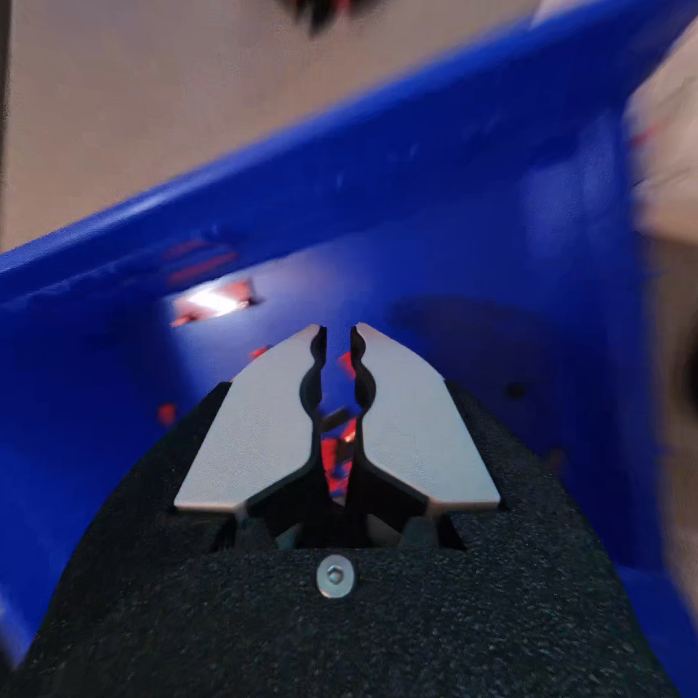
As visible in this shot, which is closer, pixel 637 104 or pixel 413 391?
pixel 413 391

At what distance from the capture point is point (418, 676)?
0.133 ft

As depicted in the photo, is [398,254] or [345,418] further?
[345,418]

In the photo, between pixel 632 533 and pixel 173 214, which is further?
pixel 632 533

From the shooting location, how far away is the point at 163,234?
0.108 metres

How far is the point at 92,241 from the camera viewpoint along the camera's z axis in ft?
0.320

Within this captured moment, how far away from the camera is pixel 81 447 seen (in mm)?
183

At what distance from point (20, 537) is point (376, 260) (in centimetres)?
22.3

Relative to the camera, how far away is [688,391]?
18.0 centimetres

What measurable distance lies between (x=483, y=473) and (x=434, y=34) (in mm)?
206

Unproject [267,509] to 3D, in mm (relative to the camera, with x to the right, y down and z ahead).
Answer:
(-17, 33, 66)

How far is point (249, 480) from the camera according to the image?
0.067 metres

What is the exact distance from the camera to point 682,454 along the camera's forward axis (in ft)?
0.624

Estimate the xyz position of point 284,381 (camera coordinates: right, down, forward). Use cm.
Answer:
(-1.9, 0.9, 9.5)

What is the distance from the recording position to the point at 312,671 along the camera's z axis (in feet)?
0.133

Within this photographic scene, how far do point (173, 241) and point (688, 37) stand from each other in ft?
0.778

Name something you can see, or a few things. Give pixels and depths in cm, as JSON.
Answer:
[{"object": "blue bin", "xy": [368, 171], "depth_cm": 10.8}]
